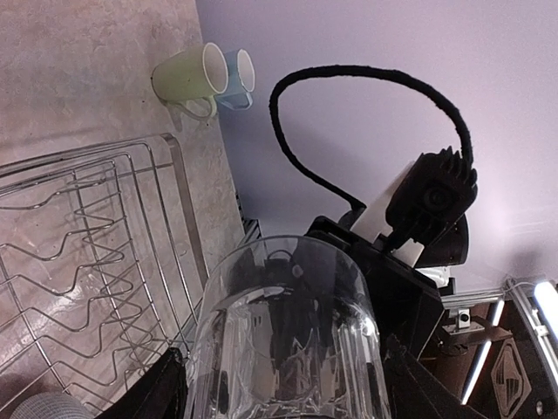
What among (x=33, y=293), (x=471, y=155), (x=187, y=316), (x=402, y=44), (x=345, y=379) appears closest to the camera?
(x=345, y=379)

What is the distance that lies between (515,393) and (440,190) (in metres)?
3.97

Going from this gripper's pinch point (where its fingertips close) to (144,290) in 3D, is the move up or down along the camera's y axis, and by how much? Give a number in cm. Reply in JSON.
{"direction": "down", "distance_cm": 6.0}

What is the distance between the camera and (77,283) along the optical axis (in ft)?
0.92

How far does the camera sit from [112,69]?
0.34 m

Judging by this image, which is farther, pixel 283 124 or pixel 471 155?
pixel 283 124

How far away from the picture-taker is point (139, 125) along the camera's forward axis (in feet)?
1.32

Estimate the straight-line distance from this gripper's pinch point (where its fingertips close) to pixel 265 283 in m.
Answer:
0.03

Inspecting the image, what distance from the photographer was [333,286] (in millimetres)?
102

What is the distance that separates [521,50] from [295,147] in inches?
23.50

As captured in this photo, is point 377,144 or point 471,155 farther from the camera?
point 377,144

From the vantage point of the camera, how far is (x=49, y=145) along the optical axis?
254 millimetres

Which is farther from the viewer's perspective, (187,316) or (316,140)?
(316,140)

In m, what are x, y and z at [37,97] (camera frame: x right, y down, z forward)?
(-0.251, -0.117, 0.234)

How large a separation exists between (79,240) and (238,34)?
56.1 cm

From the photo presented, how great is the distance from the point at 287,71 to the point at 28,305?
634mm

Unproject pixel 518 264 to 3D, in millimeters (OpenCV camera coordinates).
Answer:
(669, 151, 675)

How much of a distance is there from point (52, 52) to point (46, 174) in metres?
0.14

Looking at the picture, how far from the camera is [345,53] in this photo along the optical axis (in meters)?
0.59

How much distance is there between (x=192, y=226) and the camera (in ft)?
1.72

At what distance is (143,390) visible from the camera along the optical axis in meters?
0.07

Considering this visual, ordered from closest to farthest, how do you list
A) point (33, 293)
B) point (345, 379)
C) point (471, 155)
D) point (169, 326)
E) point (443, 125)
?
point (345, 379)
point (471, 155)
point (33, 293)
point (169, 326)
point (443, 125)

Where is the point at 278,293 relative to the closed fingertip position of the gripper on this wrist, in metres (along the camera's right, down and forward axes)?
(-0.002, -0.024, 0.002)

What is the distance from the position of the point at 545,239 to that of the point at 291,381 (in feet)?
3.00

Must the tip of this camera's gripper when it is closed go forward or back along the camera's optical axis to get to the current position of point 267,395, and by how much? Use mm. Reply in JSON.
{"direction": "back", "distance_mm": 24}

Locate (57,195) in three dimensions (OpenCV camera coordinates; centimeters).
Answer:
(-23.4, -1.5, 26.5)

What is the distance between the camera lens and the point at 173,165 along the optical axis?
1.586 ft
